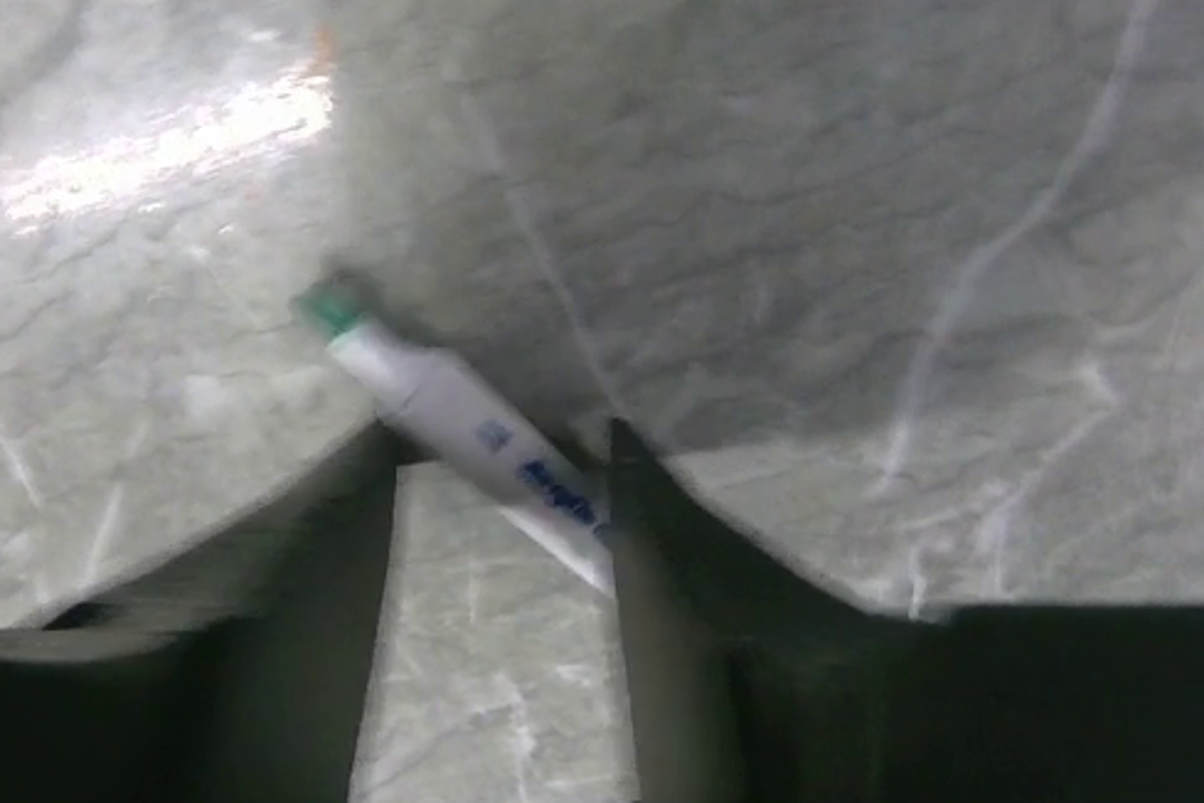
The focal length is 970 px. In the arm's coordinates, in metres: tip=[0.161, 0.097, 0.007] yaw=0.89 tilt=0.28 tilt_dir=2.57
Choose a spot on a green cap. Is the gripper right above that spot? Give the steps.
Green cap: pixel (326, 304)
Where the gripper would land: (498, 442)
Error right in the picture ≈ -0.024 m
Error up in the picture ≈ 0.025 m
Picture right, in the arm's axes = (cos(yaw), sin(yaw)) = (cos(0.89), sin(0.89)) = (0.629, 0.777)
Picture up, in the arm's axes = (-sin(yaw), cos(yaw)) = (-0.777, 0.629)
Move = error right × picture right + error up × picture up = -0.024 × (0.629, 0.777) + 0.025 × (-0.777, 0.629) = (-0.035, -0.003) m
Target = tip + move = (0.161, 0.097) + (-0.035, -0.003) = (0.126, 0.094) m
Length of the move = √((-0.035)² + (-0.003)²) = 0.035 m
Lined up (within 0.02 m)? 0.035 ≥ 0.02, so no
